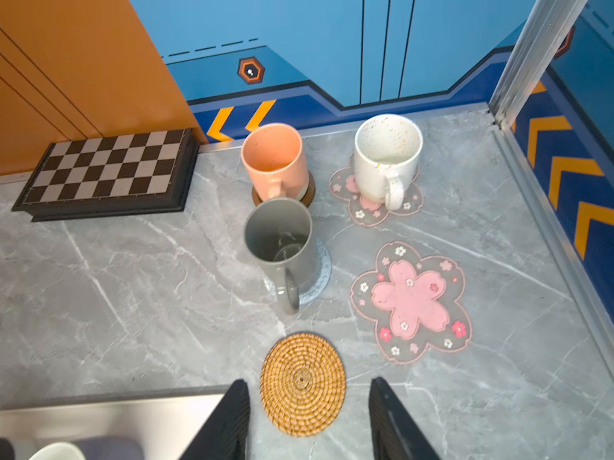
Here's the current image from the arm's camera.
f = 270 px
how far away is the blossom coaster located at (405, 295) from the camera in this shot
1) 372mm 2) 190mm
1
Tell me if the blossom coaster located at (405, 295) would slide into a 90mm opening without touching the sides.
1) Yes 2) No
2
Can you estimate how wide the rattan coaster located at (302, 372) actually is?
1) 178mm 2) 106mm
2
